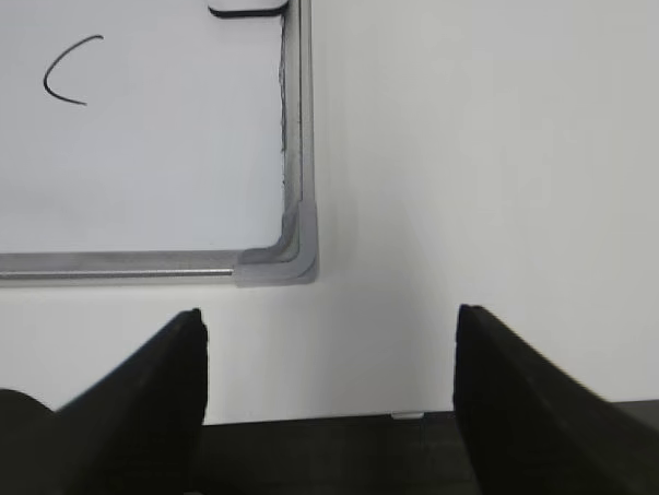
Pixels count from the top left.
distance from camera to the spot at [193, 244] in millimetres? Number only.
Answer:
310
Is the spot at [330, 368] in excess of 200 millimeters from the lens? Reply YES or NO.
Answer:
YES
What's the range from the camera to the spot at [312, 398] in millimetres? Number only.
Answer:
291
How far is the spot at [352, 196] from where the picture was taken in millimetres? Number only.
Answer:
329
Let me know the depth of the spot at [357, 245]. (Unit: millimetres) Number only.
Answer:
319
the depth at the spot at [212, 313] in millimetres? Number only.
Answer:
305
